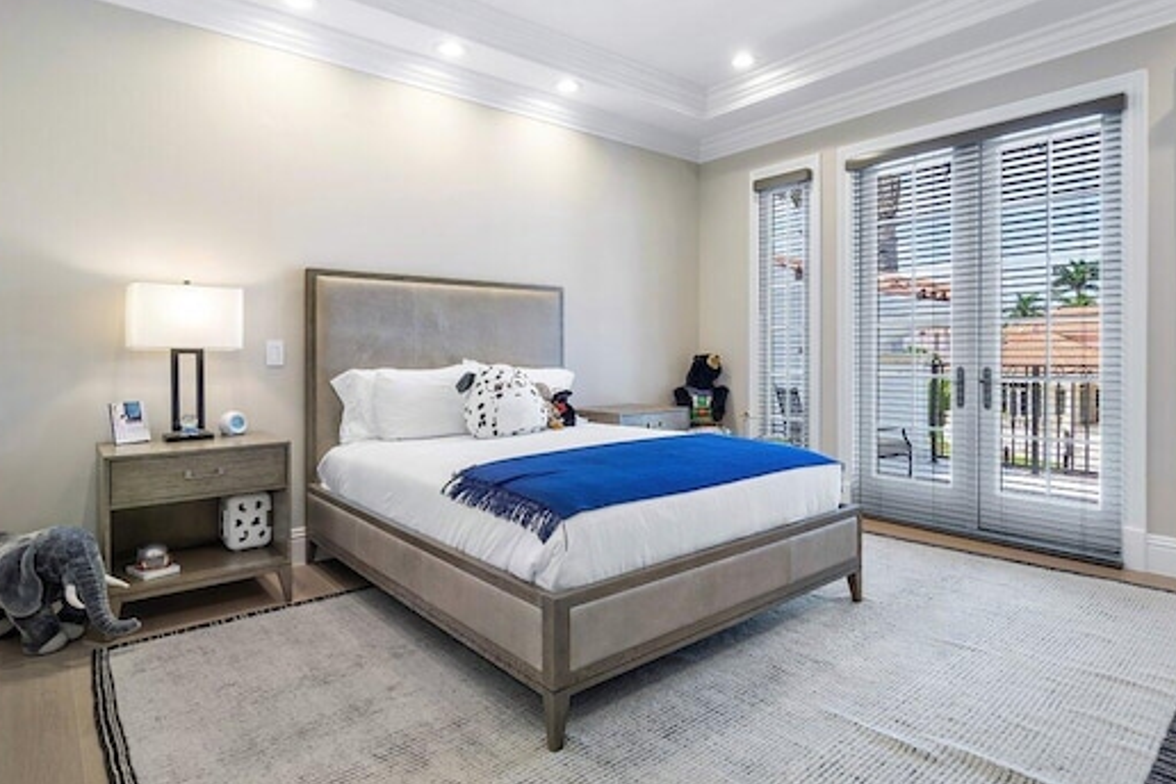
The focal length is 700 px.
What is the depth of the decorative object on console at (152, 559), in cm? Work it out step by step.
Opposite edges: (125, 572), (175, 560)
Actual span ≈ 20.9 cm
Apparent span = √((175 − 125)² + (572 − 560)²) = 51 px
Distance = focal length × actual span / apparent span = 700 × 20.9 / 51 = 286.9 cm
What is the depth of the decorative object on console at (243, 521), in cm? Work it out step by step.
Opposite edges: (247, 494), (247, 550)
Actual span ≈ 25.8 cm
Apparent span = 550 − 494 = 56 px
Distance = focal length × actual span / apparent span = 700 × 25.8 / 56 = 322.5 cm
